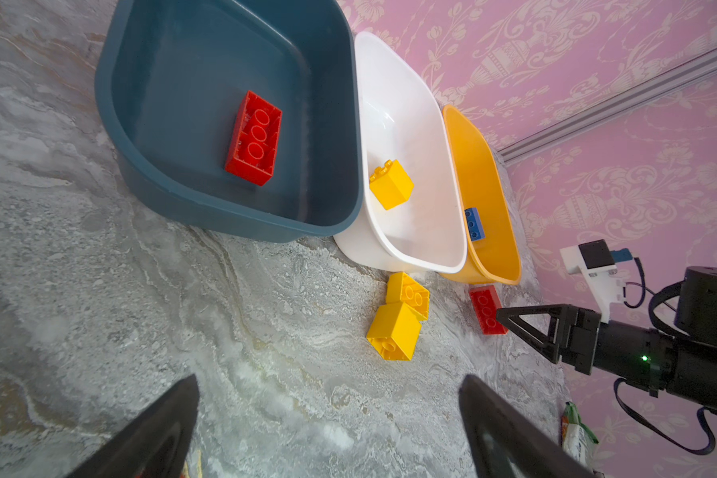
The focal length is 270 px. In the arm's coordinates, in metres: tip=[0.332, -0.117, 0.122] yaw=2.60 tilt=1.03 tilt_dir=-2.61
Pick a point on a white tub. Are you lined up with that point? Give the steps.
White tub: at (410, 237)
Spot straight below the gripper: (218, 375)
Gap right in the image ≈ 0.219 m
Gap up in the image ≈ 0.140 m
Image right, in the arm's axes = (cos(yaw), sin(yaw)) = (cos(2.60), sin(2.60)) = (-0.857, 0.516)
Image up, in the arm's axes = (-sin(yaw), cos(yaw)) = (-0.516, -0.857)
Move = gap right * image right + gap up * image up = 0.219 * (-0.857, 0.516) + 0.140 * (-0.516, -0.857) = (-0.260, -0.007) m
New position = tip + move = (0.332, -0.117) + (-0.260, -0.007) = (0.072, -0.124) m
Distance to move = sqrt((-0.260)^2 + (-0.007)^2) = 0.260 m
Lined up (within 0.02 m)? 0.260 >= 0.02, so no
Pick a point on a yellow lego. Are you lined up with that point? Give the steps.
Yellow lego: at (392, 184)
Spot straight below the gripper: (218, 375)
Gap right in the image ≈ 0.155 m
Gap up in the image ≈ 0.177 m
Image right, in the arm's axes = (cos(yaw), sin(yaw)) = (cos(2.60), sin(2.60)) = (-0.857, 0.516)
Image up, in the arm's axes = (-sin(yaw), cos(yaw)) = (-0.516, -0.857)
Move = gap right * image right + gap up * image up = 0.155 * (-0.857, 0.516) + 0.177 * (-0.516, -0.857) = (-0.224, -0.072) m
New position = tip + move = (0.332, -0.117) + (-0.224, -0.072) = (0.108, -0.189) m
Distance to move = sqrt((-0.224)^2 + (-0.072)^2) = 0.235 m
Lined up (within 0.02 m)? 0.235 >= 0.02, so no
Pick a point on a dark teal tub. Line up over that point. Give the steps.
Dark teal tub: at (186, 52)
Spot straight below the gripper: (218, 375)
Gap right in the image ≈ -0.061 m
Gap up in the image ≈ 0.222 m
Image right, in the arm's axes = (cos(yaw), sin(yaw)) = (cos(2.60), sin(2.60)) = (-0.857, 0.516)
Image up, in the arm's axes = (-sin(yaw), cos(yaw)) = (-0.516, -0.857)
Move = gap right * image right + gap up * image up = -0.061 * (-0.857, 0.516) + 0.222 * (-0.516, -0.857) = (-0.062, -0.222) m
New position = tip + move = (0.332, -0.117) + (-0.062, -0.222) = (0.270, -0.339) m
Distance to move = sqrt((-0.062)^2 + (-0.222)^2) = 0.230 m
Lined up to begin with (within 0.02 m)? 0.230 >= 0.02, so no
